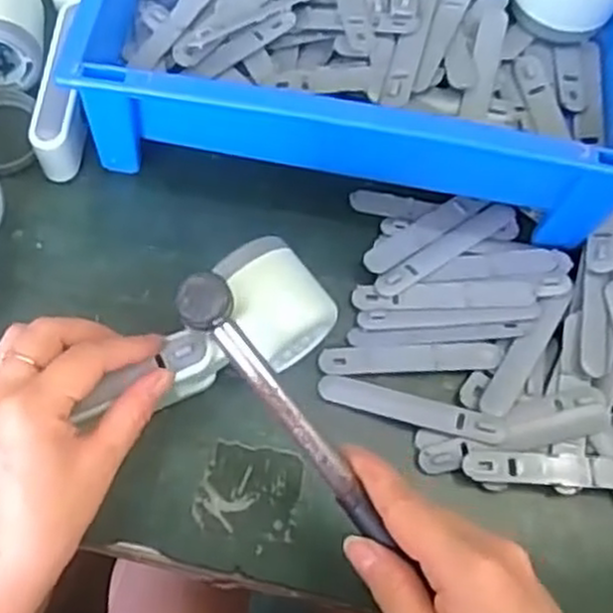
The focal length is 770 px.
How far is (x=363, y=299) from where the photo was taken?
44.2 centimetres

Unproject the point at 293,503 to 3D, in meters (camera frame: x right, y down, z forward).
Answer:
(-0.009, 0.100, 0.393)

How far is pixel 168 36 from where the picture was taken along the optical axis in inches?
17.09

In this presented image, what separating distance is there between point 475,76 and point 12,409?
11.97 inches

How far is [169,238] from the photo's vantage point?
45.3cm

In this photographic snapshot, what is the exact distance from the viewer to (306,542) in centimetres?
38.4

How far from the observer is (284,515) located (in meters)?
0.390

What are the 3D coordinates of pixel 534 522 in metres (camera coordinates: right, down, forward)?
(0.111, 0.109, 0.407)

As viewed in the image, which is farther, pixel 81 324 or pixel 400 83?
pixel 400 83

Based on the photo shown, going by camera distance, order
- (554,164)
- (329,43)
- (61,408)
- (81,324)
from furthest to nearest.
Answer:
(329,43), (554,164), (81,324), (61,408)

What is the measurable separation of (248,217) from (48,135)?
0.126 metres

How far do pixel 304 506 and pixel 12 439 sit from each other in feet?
0.510

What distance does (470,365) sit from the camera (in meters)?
0.431

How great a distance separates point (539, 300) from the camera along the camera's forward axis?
1.453 ft

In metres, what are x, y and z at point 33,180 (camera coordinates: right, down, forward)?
(-0.169, -0.078, 0.456)

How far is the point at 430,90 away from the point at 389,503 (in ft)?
0.773

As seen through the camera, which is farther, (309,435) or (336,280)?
(336,280)

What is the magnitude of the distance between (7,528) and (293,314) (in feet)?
0.545

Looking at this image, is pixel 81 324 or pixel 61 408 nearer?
pixel 61 408

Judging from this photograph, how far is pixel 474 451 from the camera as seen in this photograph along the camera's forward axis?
40.5 cm

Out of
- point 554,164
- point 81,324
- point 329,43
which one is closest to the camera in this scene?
point 81,324

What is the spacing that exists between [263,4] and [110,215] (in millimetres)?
149

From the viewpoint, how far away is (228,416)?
404 mm
